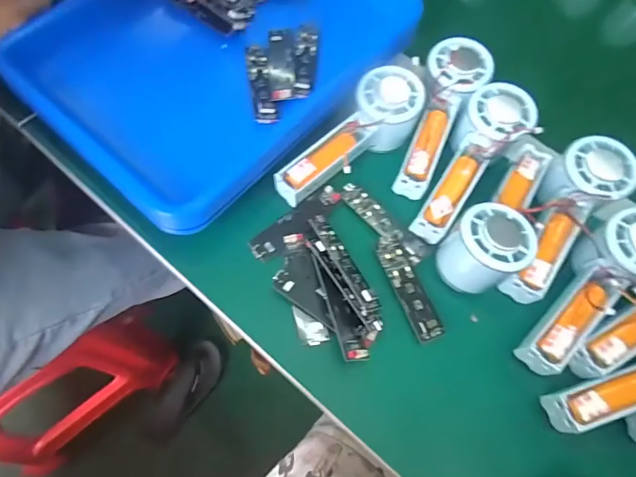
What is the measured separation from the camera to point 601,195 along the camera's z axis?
1.163ft

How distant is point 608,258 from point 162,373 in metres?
0.878

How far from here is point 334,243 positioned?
1.184 ft

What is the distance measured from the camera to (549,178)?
0.396 metres

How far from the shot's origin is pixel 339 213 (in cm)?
39.1

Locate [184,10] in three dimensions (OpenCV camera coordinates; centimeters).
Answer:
(-13.3, -22.8, 41.4)

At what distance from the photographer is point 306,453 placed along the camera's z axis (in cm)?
48.9

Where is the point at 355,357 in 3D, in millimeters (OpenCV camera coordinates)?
(27, 87, 311)

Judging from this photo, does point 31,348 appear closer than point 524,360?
No

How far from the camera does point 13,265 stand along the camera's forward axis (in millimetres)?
471

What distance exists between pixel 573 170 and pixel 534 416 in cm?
20.0

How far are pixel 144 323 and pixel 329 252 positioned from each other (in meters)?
0.712

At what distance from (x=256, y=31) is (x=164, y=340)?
0.741m

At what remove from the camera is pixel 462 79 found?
0.390m

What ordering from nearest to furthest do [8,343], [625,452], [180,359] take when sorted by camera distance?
[625,452] → [8,343] → [180,359]

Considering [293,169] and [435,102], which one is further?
[435,102]

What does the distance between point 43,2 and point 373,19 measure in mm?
320

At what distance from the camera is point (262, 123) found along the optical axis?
0.371m

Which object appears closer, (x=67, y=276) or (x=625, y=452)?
(x=625, y=452)

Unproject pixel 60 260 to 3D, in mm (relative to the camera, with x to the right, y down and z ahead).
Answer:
(-309, 26, 490)

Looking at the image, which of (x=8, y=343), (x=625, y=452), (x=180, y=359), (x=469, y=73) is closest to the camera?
(x=625, y=452)

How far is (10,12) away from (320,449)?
53.6cm

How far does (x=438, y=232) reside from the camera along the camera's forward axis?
1.185 ft
